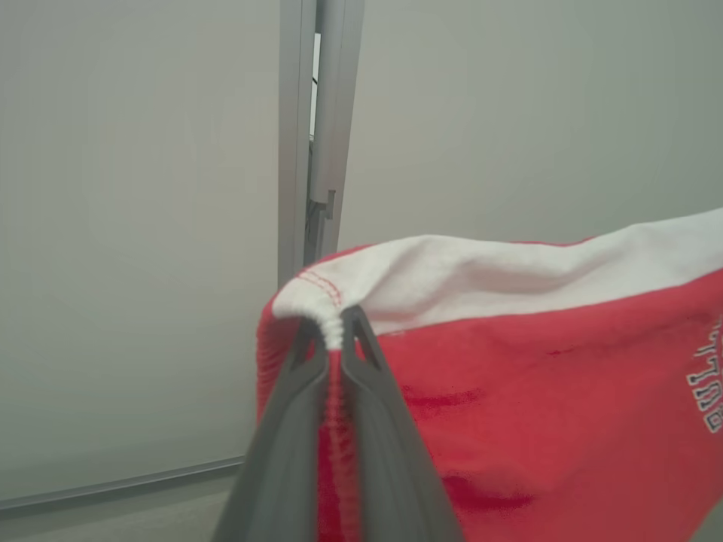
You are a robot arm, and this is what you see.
<question>Can you tell if the spot at <9, 242> is more than 10 centimetres away from the camera?</question>
<answer>Yes</answer>
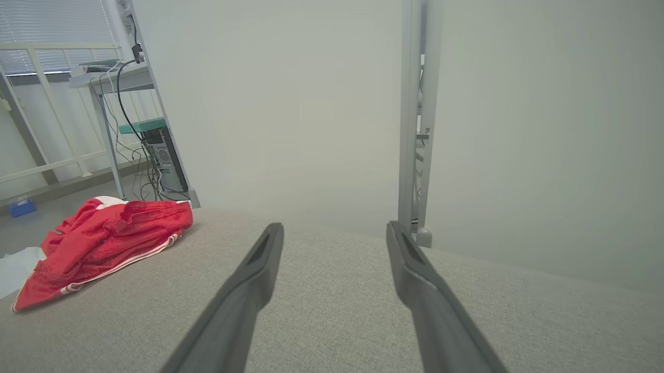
<question>Can you tell if the spot at <379, 15> is more than 100 centimetres away from the camera?</question>
<answer>No</answer>
